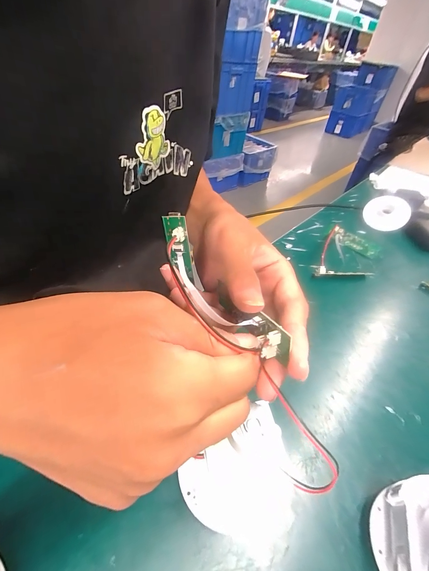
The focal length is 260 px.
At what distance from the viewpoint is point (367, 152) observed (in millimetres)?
1833

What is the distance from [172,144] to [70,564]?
1.054 ft

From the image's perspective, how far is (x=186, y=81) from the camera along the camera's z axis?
0.228m

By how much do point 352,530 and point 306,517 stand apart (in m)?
0.029

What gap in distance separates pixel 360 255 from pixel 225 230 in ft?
0.999

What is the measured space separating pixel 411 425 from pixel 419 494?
3.14 inches

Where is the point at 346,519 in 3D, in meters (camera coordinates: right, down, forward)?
(0.088, 0.157, 0.176)

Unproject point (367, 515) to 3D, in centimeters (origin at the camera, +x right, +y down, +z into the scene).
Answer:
(10.2, 15.4, 17.6)

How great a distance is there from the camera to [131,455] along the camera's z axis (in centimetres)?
8.3

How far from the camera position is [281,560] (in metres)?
0.159

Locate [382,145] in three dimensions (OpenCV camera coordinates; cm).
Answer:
(106.5, -88.8, 165.6)

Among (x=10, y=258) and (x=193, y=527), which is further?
(x=10, y=258)

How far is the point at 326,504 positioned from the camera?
181 mm

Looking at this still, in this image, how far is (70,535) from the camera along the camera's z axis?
6.33 inches

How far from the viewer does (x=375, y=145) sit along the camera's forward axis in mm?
1778

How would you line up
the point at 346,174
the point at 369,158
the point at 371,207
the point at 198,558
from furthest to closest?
the point at 346,174
the point at 369,158
the point at 371,207
the point at 198,558

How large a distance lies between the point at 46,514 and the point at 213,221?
0.225m

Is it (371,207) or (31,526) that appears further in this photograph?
(371,207)

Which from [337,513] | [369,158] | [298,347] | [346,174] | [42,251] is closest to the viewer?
[298,347]

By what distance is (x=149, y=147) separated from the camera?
0.743 ft

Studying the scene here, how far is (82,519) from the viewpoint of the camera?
167 mm

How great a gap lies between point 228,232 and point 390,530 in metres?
0.211

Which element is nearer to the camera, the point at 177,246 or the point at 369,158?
the point at 177,246
